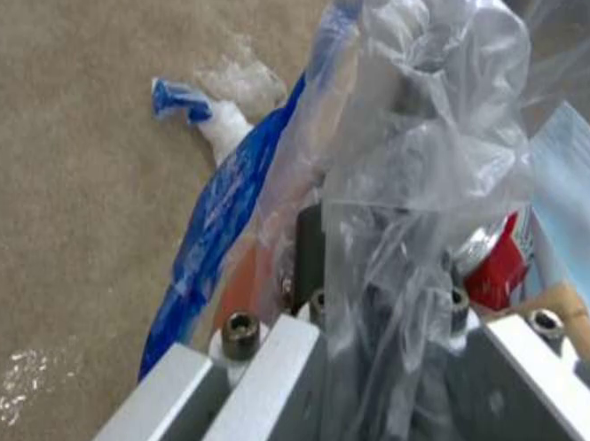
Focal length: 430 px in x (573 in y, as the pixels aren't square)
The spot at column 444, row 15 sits 9.5 centimetres from the camera.
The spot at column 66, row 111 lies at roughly 53.8 centimetres from the camera.
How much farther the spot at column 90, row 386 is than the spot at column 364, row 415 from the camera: 31.2 centimetres.
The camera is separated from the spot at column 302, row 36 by 83.3 centimetres.
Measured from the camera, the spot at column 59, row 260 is 44.7 centimetres away.
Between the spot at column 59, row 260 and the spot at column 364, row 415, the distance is 43.5 centimetres.
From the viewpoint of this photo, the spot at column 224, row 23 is 75.0 centimetres away.
